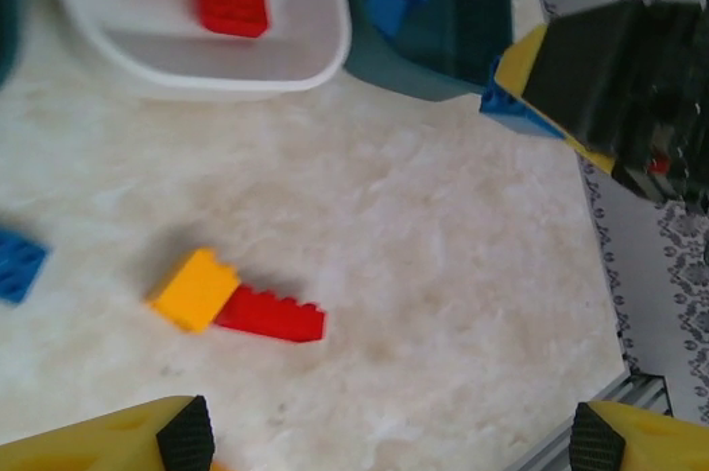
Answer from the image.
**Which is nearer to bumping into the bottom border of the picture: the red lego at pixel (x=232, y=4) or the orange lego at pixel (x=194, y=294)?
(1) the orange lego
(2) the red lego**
1

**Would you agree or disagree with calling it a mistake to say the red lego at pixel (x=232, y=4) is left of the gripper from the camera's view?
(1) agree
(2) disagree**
2

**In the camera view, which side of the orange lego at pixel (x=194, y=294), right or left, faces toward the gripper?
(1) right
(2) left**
1

